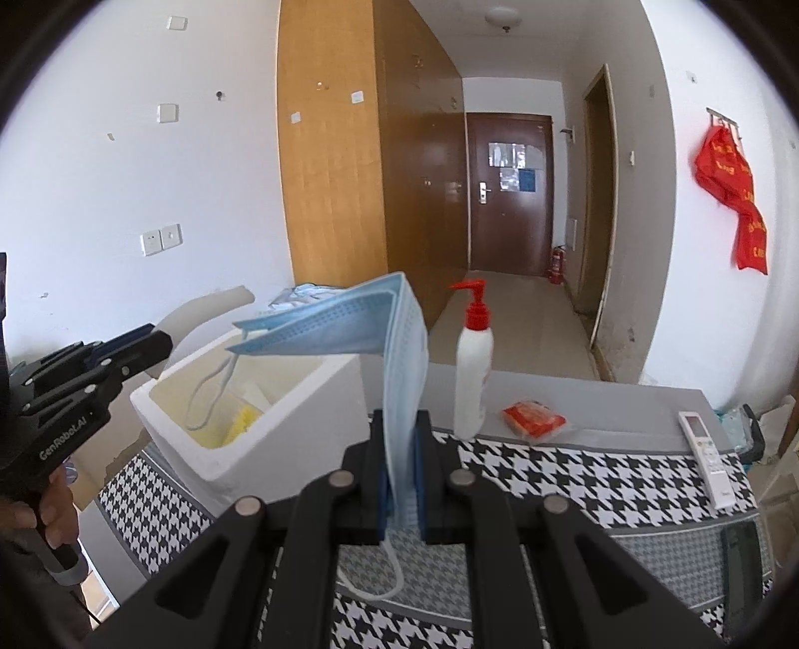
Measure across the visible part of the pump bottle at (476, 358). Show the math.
Physical size ≈ 4.1 cm
Edges: (455, 359), (492, 358)
Size in the image = √((492 - 455)² + (359 - 358)²) = 37 px
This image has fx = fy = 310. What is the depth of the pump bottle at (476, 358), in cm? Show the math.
Depth = focal length · physical size / size in the image = 310 · 4.1 / 37 = 34.4 cm
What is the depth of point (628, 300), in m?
1.298
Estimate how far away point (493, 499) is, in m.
0.069
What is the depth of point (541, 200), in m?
3.079
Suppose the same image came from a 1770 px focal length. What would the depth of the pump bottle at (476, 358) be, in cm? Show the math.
Depth = focal length · physical size / size in the image = 1770 · 4.1 / 37 = 196.1 cm
